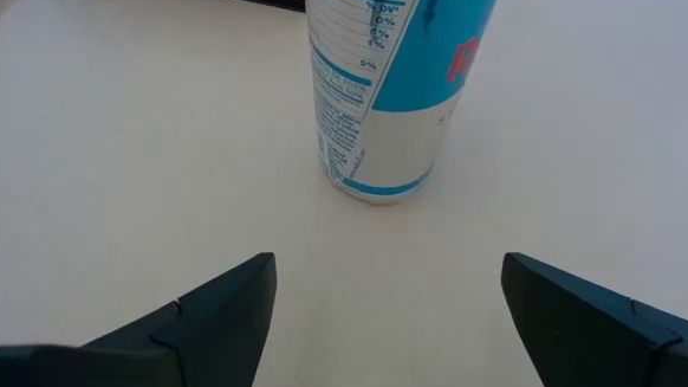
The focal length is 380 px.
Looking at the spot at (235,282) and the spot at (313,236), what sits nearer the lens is the spot at (235,282).
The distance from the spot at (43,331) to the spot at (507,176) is 22.4 centimetres.
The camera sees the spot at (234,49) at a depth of 23.9 centimetres.
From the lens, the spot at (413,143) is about 14.2 centimetres away.
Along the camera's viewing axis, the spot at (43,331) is 16.2 centimetres out.
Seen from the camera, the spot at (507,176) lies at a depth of 19.4 centimetres.
